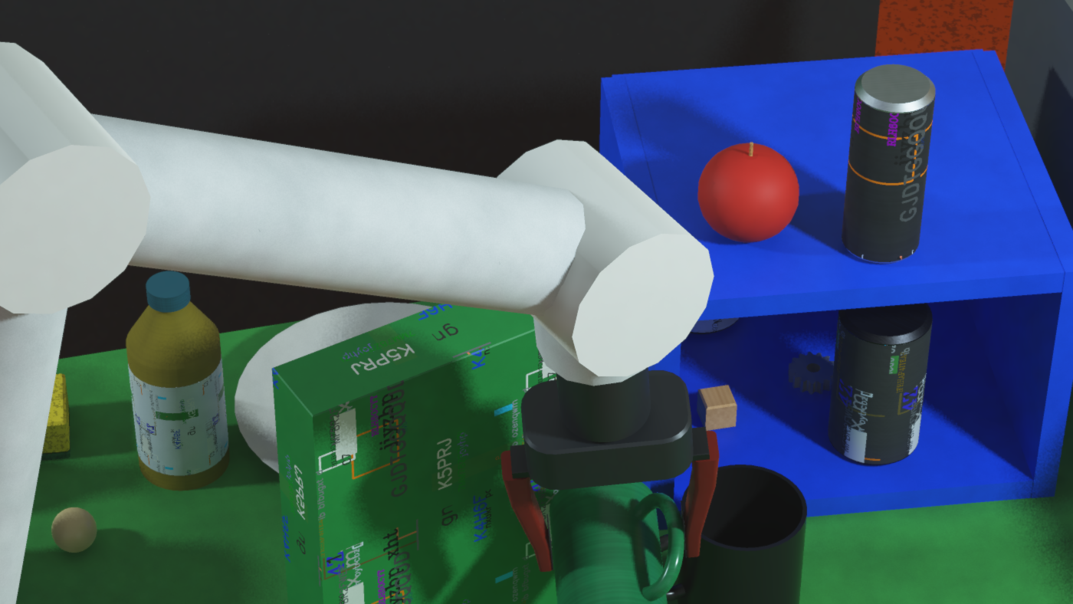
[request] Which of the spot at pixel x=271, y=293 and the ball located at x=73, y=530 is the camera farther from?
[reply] The spot at pixel x=271, y=293.
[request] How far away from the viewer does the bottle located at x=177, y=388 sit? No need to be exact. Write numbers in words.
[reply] Seven feet.
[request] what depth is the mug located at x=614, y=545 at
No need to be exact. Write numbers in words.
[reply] Six feet.
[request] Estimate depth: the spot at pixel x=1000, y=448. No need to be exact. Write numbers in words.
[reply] Seven feet.
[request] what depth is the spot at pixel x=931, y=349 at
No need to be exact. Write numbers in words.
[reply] Seven feet.
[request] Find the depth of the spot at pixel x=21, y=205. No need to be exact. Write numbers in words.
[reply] Five feet.
